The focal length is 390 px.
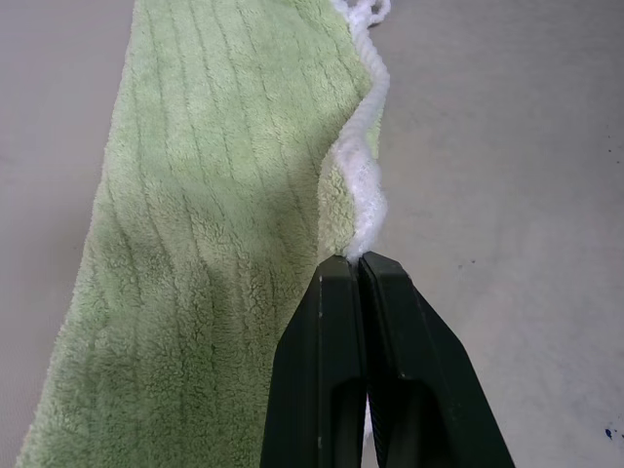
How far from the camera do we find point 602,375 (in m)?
0.161

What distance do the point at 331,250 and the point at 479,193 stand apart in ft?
0.433

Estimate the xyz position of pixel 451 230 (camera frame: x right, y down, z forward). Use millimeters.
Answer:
(67, -2, 186)

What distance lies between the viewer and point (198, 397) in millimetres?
99

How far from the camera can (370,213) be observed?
0.094 metres

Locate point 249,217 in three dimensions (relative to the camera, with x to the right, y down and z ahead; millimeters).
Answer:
(-23, -6, 139)

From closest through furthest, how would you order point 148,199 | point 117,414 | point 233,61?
point 117,414, point 148,199, point 233,61

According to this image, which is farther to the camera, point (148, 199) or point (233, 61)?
point (233, 61)

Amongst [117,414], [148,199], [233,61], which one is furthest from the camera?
[233,61]

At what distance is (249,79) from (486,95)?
0.138m

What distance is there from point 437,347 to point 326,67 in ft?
0.517

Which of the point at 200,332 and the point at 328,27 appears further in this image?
the point at 328,27

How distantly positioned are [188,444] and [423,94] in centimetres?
20.6

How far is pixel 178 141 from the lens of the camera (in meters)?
0.162

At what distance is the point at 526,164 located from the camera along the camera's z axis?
0.666 feet

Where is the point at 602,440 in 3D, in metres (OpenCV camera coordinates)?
(0.115, 0.082, 0.151)

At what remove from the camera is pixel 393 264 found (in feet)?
0.272

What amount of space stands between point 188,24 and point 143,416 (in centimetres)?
19.4

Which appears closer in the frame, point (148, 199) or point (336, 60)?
point (148, 199)

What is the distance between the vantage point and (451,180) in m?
0.198

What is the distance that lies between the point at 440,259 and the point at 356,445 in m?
0.129

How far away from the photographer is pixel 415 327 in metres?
0.066

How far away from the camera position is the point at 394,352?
6.2 centimetres
